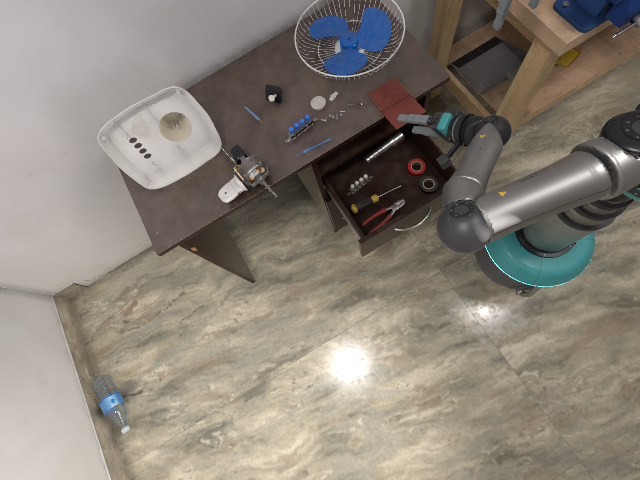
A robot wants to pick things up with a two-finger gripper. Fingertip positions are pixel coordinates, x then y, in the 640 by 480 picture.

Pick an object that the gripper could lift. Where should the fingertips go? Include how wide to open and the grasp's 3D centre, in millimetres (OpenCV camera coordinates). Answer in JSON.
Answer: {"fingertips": [[226, 180], [240, 203]], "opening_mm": 87, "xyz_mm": [-247, -137, 1027]}

